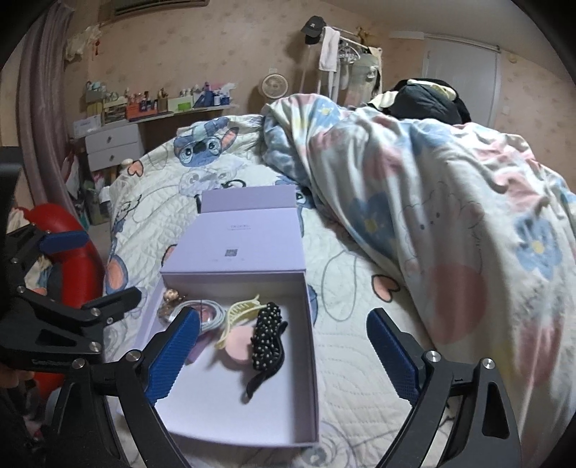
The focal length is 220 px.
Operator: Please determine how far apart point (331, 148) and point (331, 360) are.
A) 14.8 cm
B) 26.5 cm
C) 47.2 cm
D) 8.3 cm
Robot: C)
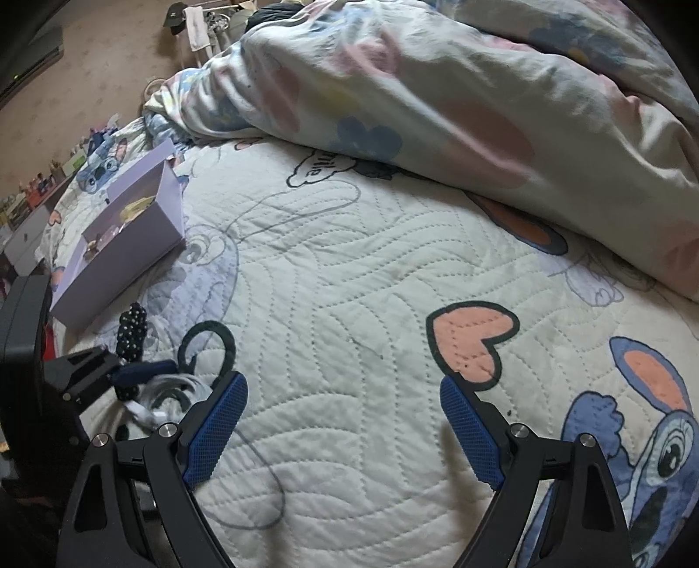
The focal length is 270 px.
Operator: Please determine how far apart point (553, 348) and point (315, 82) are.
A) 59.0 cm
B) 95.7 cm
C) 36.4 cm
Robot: C)
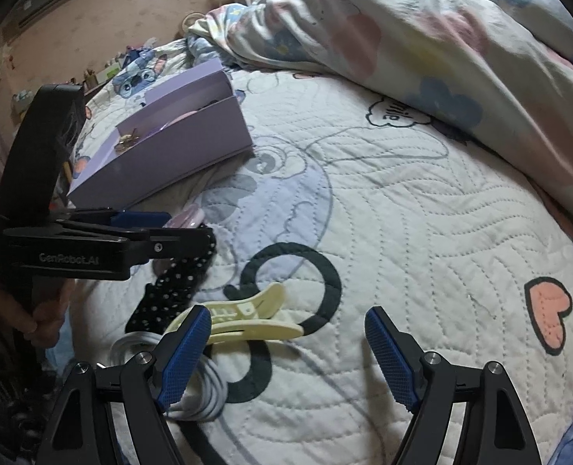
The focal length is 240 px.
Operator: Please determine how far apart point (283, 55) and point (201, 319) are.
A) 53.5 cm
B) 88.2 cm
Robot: A)
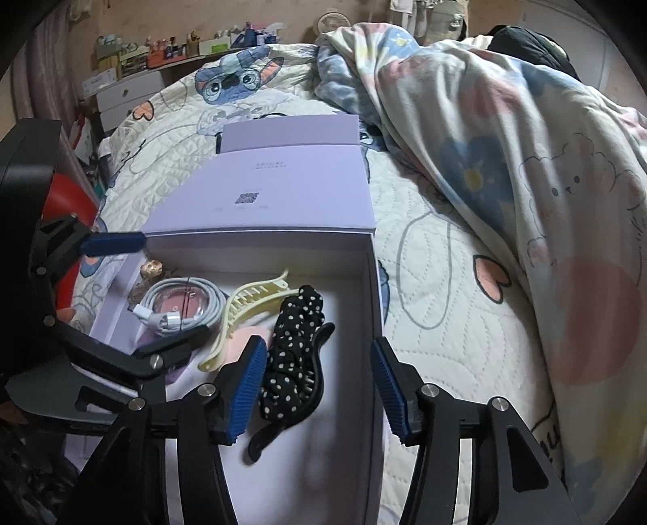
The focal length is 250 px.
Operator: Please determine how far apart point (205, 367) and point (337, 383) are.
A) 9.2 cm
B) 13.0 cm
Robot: A)
